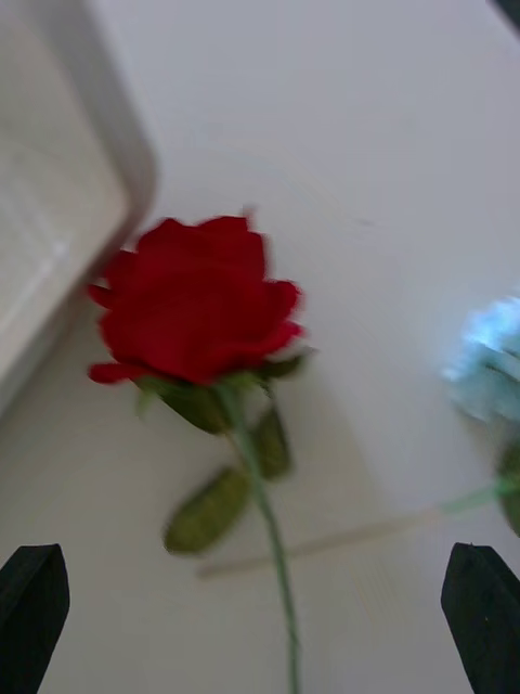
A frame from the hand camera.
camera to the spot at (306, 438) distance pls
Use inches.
9.4 inches
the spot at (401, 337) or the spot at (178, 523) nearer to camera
The spot at (178, 523)
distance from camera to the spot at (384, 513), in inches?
10.1 inches
